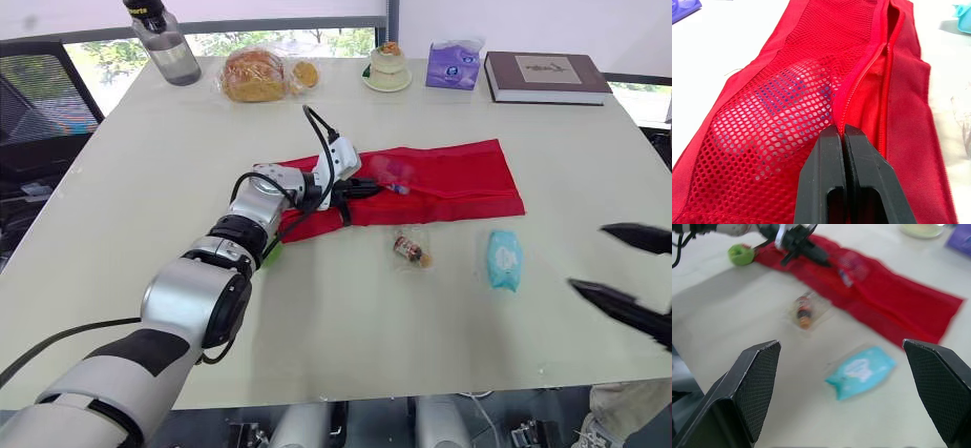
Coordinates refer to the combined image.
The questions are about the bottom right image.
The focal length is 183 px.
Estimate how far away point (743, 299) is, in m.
0.35
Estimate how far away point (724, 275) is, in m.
0.40
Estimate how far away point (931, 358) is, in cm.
7.5
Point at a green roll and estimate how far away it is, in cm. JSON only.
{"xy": [741, 254], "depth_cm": 40.8}
